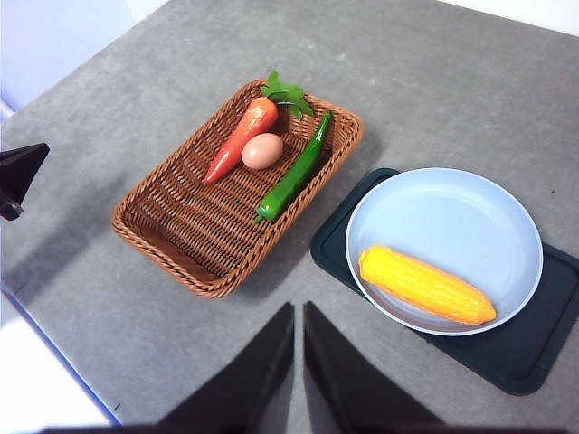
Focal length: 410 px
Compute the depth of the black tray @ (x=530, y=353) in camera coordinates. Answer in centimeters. 39.2 cm
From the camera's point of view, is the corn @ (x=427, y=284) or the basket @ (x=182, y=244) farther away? The basket
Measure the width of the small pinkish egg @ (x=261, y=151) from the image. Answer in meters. 0.057 m
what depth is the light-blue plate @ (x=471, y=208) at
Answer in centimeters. 47.6 cm
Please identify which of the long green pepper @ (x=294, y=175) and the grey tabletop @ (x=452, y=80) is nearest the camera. The long green pepper
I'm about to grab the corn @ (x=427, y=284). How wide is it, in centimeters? 4.4 cm
